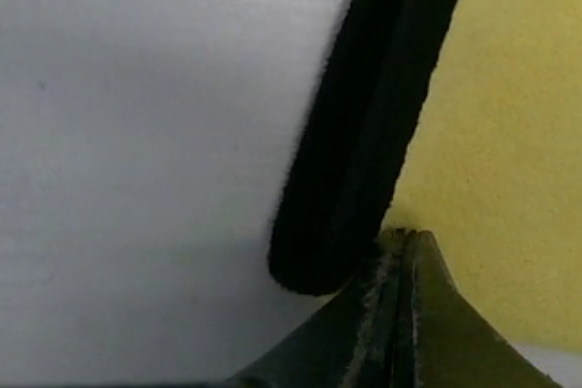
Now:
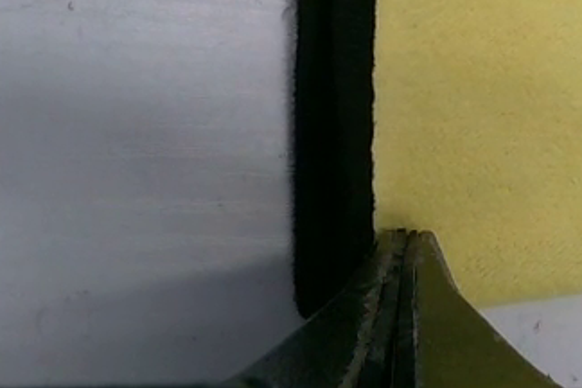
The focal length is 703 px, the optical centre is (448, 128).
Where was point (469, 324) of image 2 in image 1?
on the gripper
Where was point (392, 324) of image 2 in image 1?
on the gripper
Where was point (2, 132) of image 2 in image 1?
out of view
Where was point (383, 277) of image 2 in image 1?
on the gripper
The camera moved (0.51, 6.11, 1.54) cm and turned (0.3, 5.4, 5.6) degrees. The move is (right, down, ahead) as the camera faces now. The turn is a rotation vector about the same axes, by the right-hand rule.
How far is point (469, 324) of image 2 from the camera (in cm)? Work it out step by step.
Match in image 1: it moves with the camera, so can't triangulate
Estimated depth ≈ 9.5 cm
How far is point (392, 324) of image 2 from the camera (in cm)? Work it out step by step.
Match in image 1: it moves with the camera, so can't triangulate
Estimated depth ≈ 9.6 cm
